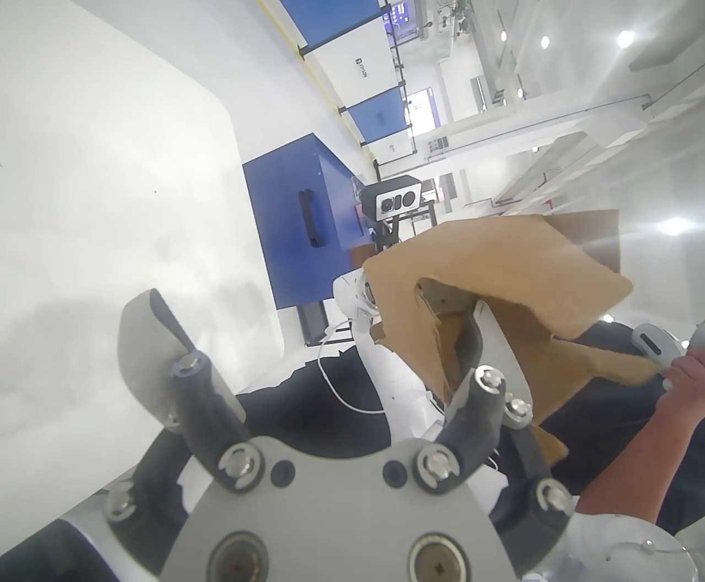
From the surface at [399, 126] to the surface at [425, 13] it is 78 in.
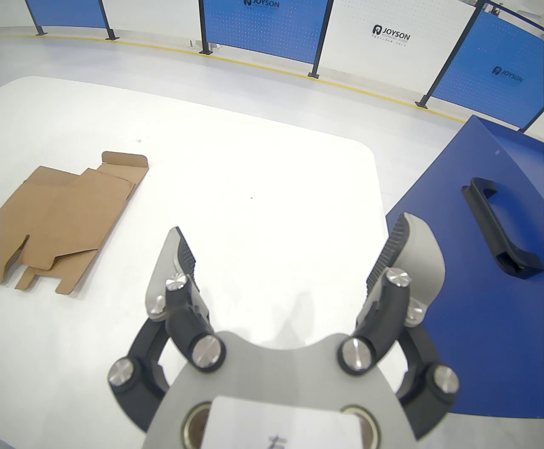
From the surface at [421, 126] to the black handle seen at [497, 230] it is 102 in.
